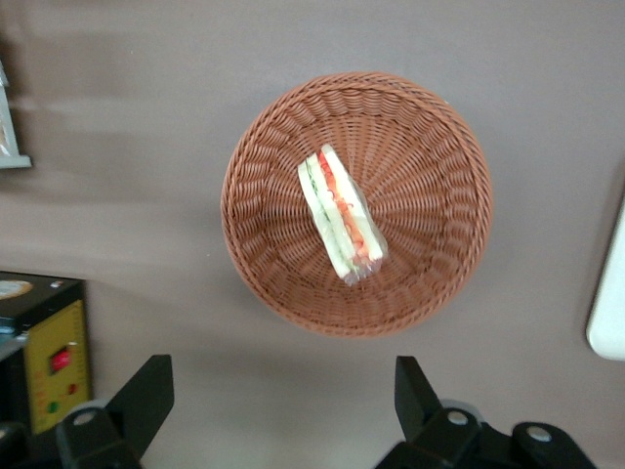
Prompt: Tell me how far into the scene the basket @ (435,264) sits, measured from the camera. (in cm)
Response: 45.1 centimetres.

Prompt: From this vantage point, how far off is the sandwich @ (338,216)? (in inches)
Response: 14.5 inches.

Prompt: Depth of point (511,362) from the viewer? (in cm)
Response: 50.5 centimetres.

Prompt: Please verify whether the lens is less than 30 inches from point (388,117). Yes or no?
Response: Yes.

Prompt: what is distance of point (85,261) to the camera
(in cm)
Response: 50.3 centimetres.

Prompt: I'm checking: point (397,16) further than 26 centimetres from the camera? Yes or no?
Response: Yes.

